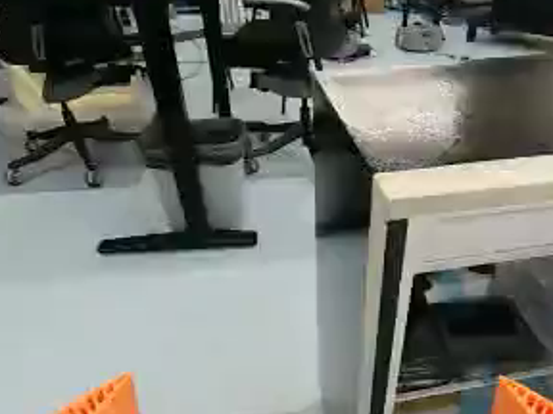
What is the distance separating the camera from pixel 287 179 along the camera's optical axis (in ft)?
6.92

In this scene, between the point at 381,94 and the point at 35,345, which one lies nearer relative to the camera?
the point at 381,94

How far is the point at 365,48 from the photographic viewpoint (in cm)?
374.5

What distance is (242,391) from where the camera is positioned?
1.13 metres

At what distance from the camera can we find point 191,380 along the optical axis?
1.17 meters

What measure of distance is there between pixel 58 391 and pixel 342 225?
1.00 meters

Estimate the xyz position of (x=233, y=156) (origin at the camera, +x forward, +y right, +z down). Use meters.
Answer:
(1.557, -0.135, -0.156)

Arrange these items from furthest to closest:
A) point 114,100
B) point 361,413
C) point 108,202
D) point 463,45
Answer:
point 463,45, point 114,100, point 108,202, point 361,413

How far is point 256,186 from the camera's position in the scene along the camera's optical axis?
6.773 ft

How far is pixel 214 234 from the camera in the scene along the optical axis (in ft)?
5.40

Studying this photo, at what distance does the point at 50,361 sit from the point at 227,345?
490mm

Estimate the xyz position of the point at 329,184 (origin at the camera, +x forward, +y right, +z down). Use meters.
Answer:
(0.645, 0.075, -0.028)

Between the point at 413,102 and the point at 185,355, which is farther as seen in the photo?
the point at 185,355

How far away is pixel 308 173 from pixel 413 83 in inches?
59.06

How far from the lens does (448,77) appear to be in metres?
0.66

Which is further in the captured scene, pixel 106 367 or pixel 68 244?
pixel 68 244

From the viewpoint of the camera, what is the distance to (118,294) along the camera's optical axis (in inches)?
59.37

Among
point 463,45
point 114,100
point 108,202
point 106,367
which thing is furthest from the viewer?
point 463,45

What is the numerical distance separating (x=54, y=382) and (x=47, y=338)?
7.33 inches

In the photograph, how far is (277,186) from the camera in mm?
2052

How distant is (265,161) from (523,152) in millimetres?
1852

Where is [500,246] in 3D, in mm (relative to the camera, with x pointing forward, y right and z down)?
(455, 232, 40)

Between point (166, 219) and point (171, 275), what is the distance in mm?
363
